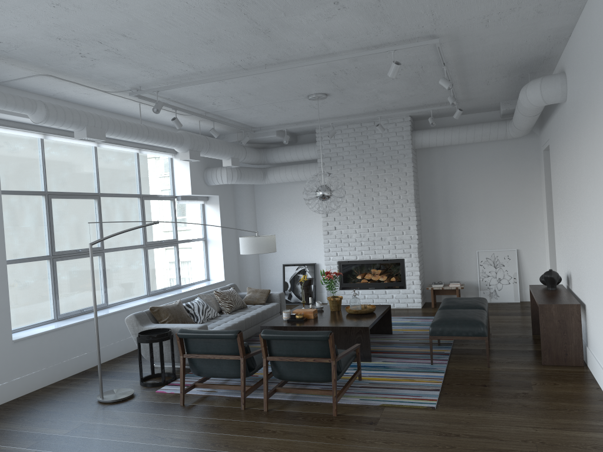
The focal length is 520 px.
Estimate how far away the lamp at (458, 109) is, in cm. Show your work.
Edge pixels: (456, 99), (456, 119)
Real span ≈ 28.1 cm
Apparent span = 119 − 99 = 20 px
Distance from the camera = focal length × real span ÷ apparent span = 520 × 28.1 ÷ 20 = 730.6 cm
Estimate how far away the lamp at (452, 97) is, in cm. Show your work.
Edge pixels: (450, 89), (456, 106)
Real span ≈ 22.7 cm
Apparent span = √((456 − 450)² + (106 − 89)²) = 18 px
Distance from the camera = focal length × real span ÷ apparent span = 520 × 22.7 ÷ 18 = 655.8 cm
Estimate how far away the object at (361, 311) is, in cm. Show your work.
Edge pixels: (345, 309), (375, 309)
Real span ≈ 37.9 cm
Apparent span = 375 − 345 = 30 px
Distance from the camera = focal length × real span ÷ apparent span = 520 × 37.9 ÷ 30 = 656.9 cm
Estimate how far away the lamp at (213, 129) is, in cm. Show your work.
Edge pixels: (213, 121), (219, 135)
Real span ≈ 22.4 cm
Apparent span = √((219 − 213)² + (135 − 121)²) = 15 px
Distance from the camera = focal length × real span ÷ apparent span = 520 × 22.4 ÷ 15 = 776.5 cm
